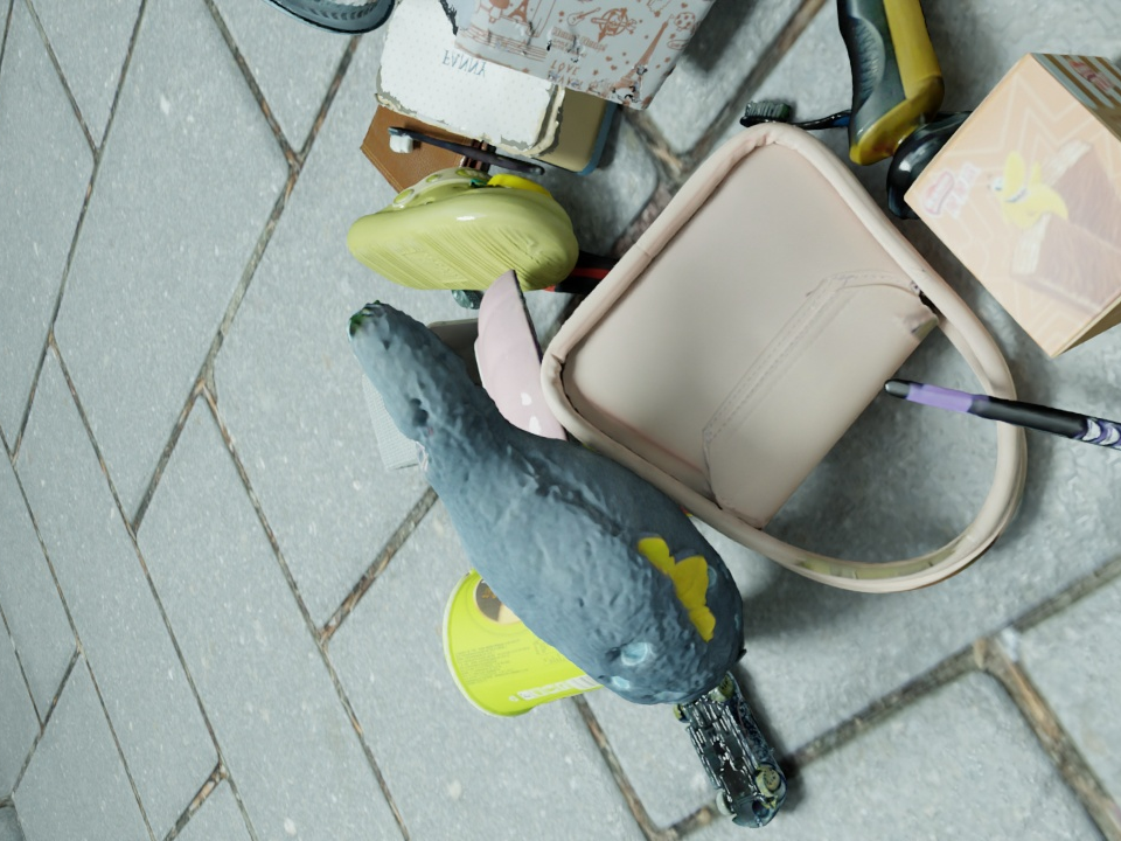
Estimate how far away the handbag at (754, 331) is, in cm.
54.7
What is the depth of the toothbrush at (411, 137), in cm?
74.6
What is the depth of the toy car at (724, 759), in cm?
68.1
